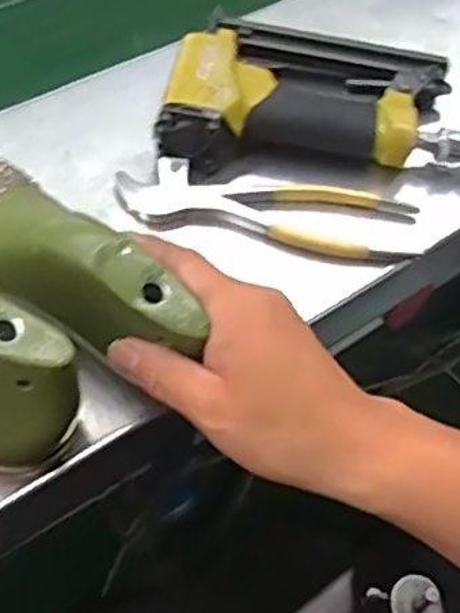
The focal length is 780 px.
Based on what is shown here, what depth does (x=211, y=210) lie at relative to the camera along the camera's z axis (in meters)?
0.496

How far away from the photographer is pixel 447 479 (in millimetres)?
364

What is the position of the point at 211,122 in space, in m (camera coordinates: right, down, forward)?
(-0.012, -0.117, 0.485)

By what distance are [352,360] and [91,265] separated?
29.61 inches

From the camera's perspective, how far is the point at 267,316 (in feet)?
1.196

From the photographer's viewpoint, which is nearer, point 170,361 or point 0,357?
point 0,357

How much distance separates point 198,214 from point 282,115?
9.4cm

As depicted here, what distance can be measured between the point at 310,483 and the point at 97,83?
331mm

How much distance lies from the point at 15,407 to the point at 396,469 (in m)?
0.174

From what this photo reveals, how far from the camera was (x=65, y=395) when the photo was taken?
0.361 metres

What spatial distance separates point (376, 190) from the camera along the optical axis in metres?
0.536

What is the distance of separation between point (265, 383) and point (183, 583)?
0.517 metres

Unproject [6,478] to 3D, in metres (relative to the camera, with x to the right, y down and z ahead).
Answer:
(-0.113, 0.085, 0.407)

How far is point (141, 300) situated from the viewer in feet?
1.200

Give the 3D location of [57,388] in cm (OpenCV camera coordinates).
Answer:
(-7.8, 3.6, 35.7)

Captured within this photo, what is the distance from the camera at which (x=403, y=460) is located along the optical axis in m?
0.362

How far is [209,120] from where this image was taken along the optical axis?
0.483 meters

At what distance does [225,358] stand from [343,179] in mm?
218

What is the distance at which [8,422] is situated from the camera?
0.368 meters
